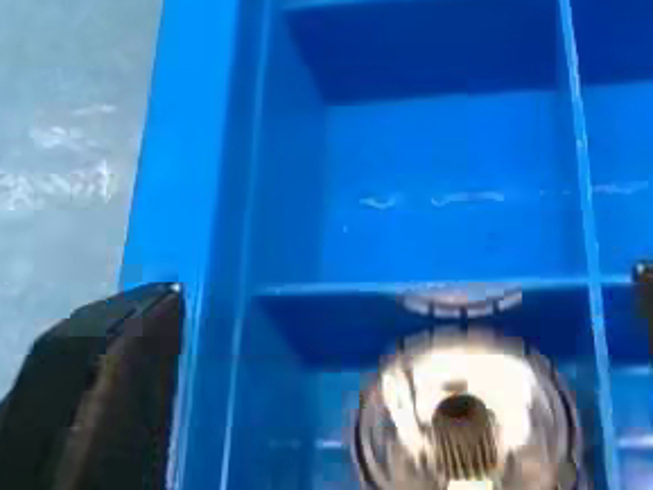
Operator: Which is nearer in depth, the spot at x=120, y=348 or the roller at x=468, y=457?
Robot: The spot at x=120, y=348.
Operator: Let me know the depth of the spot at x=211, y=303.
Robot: ~13.5 centimetres.
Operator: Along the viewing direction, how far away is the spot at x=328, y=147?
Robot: ~20.0 centimetres.
